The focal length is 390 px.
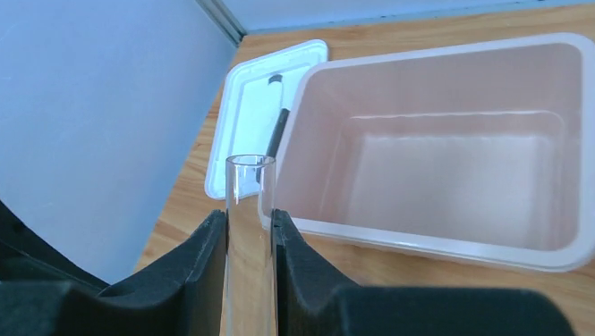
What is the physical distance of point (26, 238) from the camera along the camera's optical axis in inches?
7.89

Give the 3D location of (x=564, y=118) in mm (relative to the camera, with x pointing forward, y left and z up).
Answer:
(413, -271, 51)

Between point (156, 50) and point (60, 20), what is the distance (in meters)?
0.180

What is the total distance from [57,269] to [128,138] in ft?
1.759

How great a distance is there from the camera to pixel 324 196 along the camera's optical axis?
1.696 ft

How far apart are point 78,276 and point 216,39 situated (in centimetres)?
72.1

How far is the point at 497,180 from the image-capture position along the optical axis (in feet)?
1.535

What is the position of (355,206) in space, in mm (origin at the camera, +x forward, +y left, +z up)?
(534, -78, -53)

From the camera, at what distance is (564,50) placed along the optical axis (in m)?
0.360

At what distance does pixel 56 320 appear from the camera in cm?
3.5

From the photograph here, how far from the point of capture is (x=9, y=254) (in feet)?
0.637

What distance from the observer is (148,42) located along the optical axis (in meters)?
0.701

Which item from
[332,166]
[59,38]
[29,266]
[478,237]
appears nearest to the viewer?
[29,266]

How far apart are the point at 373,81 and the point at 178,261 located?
420 millimetres

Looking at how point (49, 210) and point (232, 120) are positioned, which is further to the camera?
point (232, 120)

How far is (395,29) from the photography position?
2.138ft

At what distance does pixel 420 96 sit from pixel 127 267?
61.3 centimetres

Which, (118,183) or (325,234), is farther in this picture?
(118,183)

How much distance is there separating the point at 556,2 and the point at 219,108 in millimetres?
563

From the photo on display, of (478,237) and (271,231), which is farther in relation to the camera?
(478,237)

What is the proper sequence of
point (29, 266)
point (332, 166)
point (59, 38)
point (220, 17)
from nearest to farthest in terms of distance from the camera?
1. point (29, 266)
2. point (332, 166)
3. point (59, 38)
4. point (220, 17)

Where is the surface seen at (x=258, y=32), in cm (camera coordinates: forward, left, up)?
(84.2, 8.8, 29.8)

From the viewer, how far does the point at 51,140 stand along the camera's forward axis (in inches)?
22.84
